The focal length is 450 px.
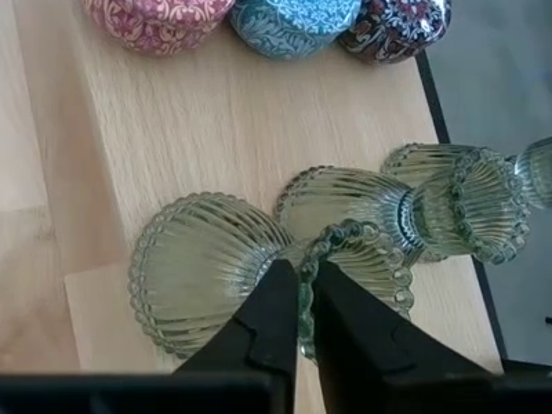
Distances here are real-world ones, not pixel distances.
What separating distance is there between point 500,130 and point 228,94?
2.050 metres

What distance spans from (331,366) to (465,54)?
2.148m

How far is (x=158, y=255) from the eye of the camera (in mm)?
159

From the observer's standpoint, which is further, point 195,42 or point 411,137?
point 411,137

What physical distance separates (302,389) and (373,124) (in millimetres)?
143

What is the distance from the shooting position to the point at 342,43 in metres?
0.241

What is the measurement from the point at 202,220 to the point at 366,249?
0.210 ft

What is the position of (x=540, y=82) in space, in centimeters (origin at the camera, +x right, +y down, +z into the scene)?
(128.2, -60.7, 219.7)

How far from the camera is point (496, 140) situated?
1953 mm

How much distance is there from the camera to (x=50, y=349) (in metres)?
0.280

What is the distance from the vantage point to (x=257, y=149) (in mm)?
209

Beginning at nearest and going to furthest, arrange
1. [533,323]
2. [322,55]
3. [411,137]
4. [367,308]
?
1. [367,308]
2. [322,55]
3. [411,137]
4. [533,323]

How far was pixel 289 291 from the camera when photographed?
0.284 feet

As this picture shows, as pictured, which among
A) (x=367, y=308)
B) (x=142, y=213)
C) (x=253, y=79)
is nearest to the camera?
(x=367, y=308)

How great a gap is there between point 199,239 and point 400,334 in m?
0.102

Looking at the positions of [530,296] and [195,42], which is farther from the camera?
[530,296]

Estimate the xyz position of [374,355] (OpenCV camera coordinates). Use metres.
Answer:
(0.014, 0.021, 0.064)

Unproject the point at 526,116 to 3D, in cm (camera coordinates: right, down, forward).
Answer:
(115.7, -41.8, 209.2)

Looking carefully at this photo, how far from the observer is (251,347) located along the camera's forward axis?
65 millimetres

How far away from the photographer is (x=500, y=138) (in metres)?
1.966

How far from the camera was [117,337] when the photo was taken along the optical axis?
0.302 m

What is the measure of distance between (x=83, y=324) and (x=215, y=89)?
0.616ft

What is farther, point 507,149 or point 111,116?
point 507,149
